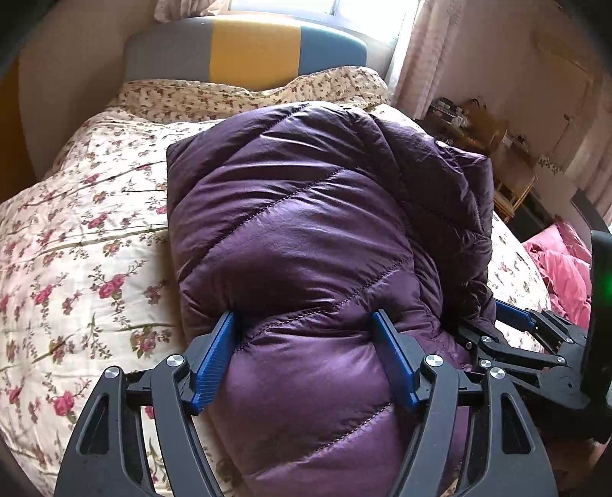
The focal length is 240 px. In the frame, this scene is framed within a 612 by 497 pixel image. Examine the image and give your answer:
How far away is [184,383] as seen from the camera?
6.5 centimetres

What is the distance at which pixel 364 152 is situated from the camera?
0.139m

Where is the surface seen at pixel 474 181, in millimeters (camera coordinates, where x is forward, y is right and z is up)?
(118, 109, 47)

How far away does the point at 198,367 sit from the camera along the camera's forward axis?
0.072m

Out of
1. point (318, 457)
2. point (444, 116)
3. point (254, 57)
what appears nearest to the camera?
point (318, 457)

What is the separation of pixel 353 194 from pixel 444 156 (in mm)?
68

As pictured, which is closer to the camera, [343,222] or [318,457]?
[318,457]

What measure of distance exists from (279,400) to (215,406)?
1.54 inches

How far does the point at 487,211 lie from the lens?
127mm

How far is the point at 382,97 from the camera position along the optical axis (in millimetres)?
891

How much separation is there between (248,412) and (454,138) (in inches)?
68.36

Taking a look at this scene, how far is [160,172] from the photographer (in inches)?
10.49

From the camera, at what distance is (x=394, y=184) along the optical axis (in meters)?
0.139

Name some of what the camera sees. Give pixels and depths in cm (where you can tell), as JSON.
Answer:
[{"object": "floral quilt", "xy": [77, 249]}, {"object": "puffy purple quilted jacket", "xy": [306, 210], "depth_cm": 12.0}]

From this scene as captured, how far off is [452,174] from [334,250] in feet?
0.292

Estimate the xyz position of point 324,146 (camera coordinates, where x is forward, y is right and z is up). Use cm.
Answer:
(13.5, 1.2, 6.6)

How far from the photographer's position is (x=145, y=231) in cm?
20.6

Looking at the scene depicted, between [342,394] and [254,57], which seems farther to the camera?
[254,57]
